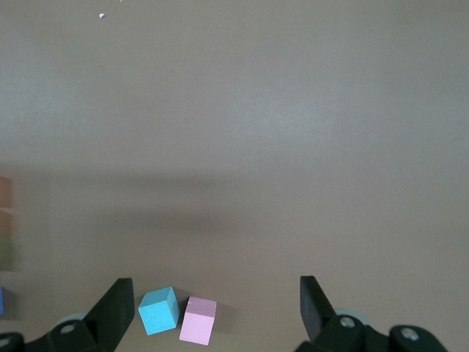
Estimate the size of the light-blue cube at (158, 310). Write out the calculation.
Actual span ≈ 8.0 cm
Endpoints: (153, 291), (164, 330)
Span in pixels = √((164 − 153)² + (330 − 291)²) = 41 px
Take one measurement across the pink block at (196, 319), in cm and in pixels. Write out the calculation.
Actual span ≈ 5.8 cm
Endpoints: (184, 317), (213, 324)
Span in pixels = √((213 − 184)² + (324 − 317)²) = 30 px
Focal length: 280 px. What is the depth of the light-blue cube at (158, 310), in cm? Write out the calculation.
Depth = focal length × actual span / span in pixels = 280 × 8.0 / 41 = 54.6 cm
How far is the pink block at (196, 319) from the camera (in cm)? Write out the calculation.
Depth = focal length × actual span / span in pixels = 280 × 5.8 / 30 = 54.1 cm
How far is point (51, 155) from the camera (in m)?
0.567
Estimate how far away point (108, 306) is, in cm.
12.0
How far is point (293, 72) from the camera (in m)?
0.549
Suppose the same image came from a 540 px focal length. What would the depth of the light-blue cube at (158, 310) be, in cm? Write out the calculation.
Depth = focal length × actual span / span in pixels = 540 × 8.0 / 41 = 105.4 cm
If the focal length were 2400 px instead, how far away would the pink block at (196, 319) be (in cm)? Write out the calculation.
Depth = focal length × actual span / span in pixels = 2400 × 5.8 / 30 = 464.0 cm
